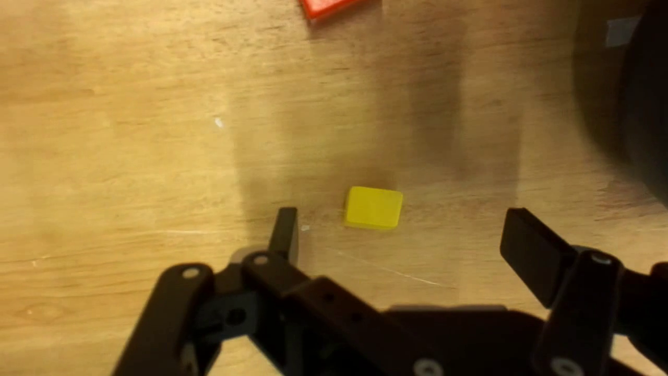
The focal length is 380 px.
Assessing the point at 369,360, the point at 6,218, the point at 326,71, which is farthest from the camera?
the point at 6,218

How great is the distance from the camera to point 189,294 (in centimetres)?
9.7

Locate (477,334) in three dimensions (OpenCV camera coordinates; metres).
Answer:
(0.032, 0.033, 0.088)

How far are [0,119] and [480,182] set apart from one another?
26.3 cm

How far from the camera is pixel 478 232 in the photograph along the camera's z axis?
0.752 ft

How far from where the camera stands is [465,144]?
0.696 ft

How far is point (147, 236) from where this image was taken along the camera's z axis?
0.743ft

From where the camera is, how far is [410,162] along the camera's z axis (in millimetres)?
215

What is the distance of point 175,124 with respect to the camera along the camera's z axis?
206 millimetres

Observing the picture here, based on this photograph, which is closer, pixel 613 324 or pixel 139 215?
pixel 613 324

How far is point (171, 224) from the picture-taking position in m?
0.224

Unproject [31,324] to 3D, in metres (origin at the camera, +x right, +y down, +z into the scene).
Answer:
(-0.194, 0.085, 0.245)

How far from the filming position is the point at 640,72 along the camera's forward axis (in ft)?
0.529

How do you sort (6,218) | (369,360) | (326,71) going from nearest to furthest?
(369,360) < (326,71) < (6,218)

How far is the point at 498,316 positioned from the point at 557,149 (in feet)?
0.512

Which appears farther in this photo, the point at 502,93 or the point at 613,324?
the point at 502,93

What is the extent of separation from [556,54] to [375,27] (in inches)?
3.72

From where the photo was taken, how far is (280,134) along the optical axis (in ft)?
0.684

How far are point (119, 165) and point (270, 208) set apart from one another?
86 millimetres

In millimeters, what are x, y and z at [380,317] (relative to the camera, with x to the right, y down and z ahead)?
(10, 28, 83)

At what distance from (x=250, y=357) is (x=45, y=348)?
0.133 m

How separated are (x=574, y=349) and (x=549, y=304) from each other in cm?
6.7
